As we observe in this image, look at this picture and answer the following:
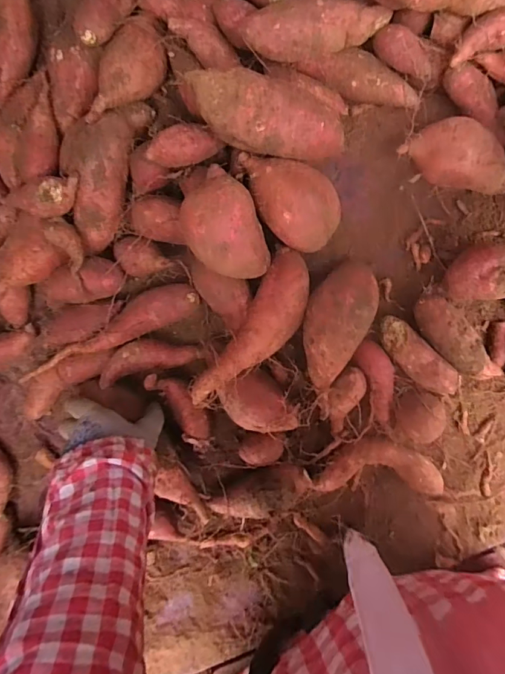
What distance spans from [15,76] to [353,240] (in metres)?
0.480

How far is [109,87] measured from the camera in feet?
1.603

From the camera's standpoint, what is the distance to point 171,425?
1.880 feet

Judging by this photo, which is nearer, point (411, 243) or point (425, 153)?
point (425, 153)

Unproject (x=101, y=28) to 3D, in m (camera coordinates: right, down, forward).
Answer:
(-0.166, -0.340, 0.451)

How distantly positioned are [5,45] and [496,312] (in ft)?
2.292

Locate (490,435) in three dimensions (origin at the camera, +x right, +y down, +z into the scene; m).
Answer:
(0.298, 0.119, 0.545)

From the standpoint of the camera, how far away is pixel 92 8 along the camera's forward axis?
454 mm

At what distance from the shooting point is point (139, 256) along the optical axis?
0.537 meters

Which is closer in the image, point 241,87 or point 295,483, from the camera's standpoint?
point 241,87

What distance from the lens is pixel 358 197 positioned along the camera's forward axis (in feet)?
1.771

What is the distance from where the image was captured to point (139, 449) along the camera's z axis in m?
0.485

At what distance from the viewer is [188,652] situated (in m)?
0.636

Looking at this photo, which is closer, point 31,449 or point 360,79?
point 360,79

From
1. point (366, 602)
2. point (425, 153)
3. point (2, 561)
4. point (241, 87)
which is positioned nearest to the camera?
point (366, 602)

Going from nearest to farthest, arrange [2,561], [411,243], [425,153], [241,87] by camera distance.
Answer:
[241,87] < [425,153] < [411,243] < [2,561]

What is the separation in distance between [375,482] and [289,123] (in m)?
0.441

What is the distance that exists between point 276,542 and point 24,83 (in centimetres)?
66.4

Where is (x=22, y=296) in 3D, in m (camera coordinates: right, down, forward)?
(-0.283, -0.057, 0.580)

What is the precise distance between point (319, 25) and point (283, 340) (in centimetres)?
34.8

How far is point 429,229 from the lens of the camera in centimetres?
51.4

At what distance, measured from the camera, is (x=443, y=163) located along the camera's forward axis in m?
0.455

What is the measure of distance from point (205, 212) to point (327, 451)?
1.053 ft
